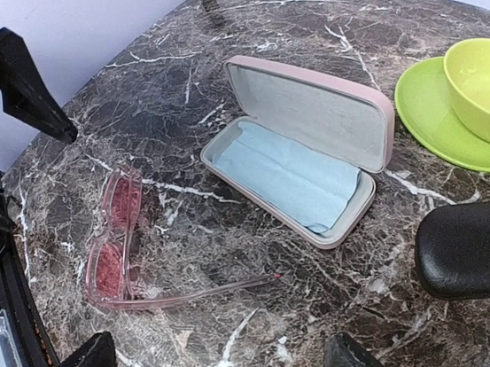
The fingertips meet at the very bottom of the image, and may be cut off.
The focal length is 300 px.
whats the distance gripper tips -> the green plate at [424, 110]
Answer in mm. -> 269 millimetres
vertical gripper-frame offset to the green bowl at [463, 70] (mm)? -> up: 107 millimetres
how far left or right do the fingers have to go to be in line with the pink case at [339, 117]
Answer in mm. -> right: 93 millimetres
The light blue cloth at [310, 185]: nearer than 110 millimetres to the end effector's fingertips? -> no
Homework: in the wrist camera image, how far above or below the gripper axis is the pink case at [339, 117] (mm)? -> up: 49 millimetres
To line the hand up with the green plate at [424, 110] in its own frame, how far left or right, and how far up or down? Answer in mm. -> right: 190 millimetres / up: 61 millimetres
